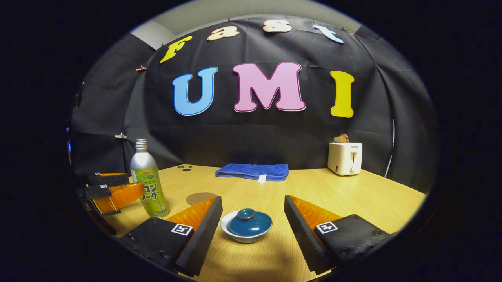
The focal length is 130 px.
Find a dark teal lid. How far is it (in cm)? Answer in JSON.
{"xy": [247, 224], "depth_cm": 13.9}
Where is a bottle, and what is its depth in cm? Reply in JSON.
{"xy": [148, 180], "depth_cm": 16.7}
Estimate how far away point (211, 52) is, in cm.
57.3
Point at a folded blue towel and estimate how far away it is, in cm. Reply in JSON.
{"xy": [253, 171], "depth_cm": 63.3}
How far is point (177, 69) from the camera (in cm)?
59.7
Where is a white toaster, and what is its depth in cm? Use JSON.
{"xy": [345, 157], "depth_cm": 45.8}
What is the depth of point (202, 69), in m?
0.60
